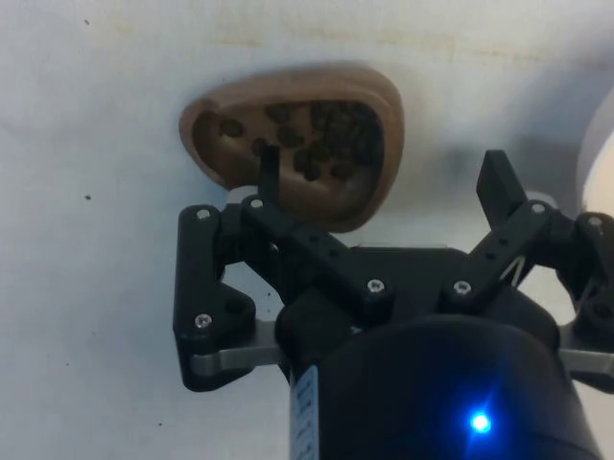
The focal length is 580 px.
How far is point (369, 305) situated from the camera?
5.18 inches

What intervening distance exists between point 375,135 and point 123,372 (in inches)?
9.20

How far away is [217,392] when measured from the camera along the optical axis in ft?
1.261

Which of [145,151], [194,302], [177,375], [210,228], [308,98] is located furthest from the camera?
[177,375]

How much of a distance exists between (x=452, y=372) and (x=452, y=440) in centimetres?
1.4

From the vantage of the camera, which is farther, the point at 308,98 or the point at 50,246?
the point at 50,246

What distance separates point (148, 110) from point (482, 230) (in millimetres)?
172

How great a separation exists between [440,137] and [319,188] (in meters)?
0.060

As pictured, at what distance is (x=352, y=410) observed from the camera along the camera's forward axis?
0.350 feet

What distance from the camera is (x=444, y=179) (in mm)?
280

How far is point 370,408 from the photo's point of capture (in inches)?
4.15

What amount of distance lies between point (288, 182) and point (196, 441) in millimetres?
232

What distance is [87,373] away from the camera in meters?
0.381

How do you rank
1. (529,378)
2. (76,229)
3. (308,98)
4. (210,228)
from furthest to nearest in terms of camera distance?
(76,229)
(308,98)
(210,228)
(529,378)

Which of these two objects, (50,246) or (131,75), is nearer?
(131,75)

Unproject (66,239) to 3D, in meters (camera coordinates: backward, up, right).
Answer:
(-0.316, 0.001, -0.130)

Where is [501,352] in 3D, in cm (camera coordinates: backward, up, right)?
(-11.4, -2.2, 3.7)

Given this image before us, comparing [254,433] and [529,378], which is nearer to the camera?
[529,378]

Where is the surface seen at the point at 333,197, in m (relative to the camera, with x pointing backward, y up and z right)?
(-0.276, 0.020, 0.012)

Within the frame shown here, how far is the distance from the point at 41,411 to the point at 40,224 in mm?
166

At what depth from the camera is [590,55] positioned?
0.242 meters

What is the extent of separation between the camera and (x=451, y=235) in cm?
29.9

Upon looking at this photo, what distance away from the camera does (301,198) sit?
0.278 metres
